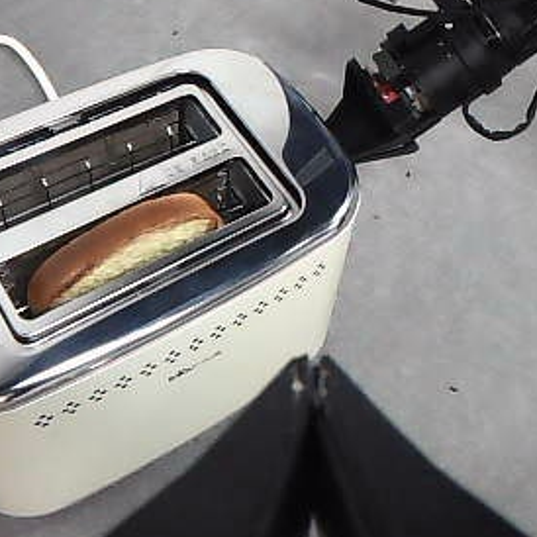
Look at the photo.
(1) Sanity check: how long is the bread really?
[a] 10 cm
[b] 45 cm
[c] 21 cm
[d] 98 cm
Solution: a
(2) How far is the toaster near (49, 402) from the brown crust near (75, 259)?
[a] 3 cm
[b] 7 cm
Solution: b
